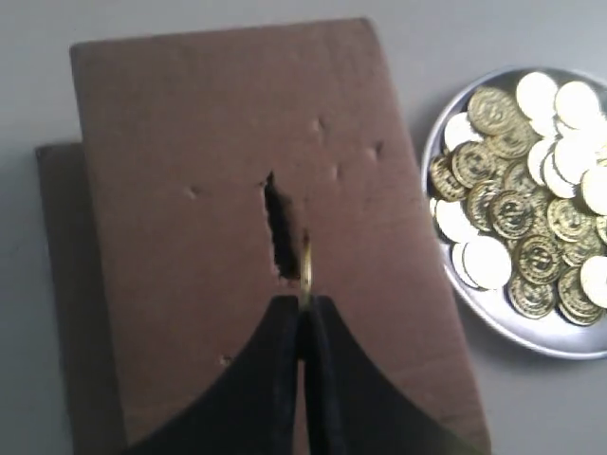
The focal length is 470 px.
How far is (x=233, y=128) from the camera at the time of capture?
192 mm

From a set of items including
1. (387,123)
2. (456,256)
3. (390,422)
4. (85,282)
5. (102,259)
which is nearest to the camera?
(390,422)

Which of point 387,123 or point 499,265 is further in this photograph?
point 499,265

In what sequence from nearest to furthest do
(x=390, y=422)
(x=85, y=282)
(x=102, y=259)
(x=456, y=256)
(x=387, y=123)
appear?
(x=390, y=422) < (x=102, y=259) < (x=387, y=123) < (x=85, y=282) < (x=456, y=256)

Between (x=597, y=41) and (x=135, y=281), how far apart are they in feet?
1.241

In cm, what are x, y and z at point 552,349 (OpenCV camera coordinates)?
(15.8, 9.0, 29.6)

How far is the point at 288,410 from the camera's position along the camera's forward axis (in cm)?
7.1

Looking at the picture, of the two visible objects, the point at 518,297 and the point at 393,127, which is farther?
the point at 518,297

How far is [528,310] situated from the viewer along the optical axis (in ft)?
0.999

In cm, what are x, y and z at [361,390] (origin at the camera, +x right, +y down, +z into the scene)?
(1.0, 2.9, 7.5)

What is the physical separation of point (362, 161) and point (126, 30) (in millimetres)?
198

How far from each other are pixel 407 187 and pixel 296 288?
0.210 ft

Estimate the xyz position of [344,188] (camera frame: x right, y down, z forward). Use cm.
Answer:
(1.8, -0.8, 19.4)

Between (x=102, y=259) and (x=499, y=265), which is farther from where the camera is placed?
(x=499, y=265)

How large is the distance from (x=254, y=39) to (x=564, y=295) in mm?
257

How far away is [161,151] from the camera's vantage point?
185mm

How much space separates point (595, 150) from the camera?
1.091ft

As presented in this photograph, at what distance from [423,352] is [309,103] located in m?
0.112

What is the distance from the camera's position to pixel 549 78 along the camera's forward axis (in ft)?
1.087

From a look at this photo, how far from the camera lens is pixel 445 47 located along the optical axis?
338 millimetres

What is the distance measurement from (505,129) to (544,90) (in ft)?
0.143

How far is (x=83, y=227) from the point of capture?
273 millimetres

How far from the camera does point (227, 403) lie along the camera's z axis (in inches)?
2.76
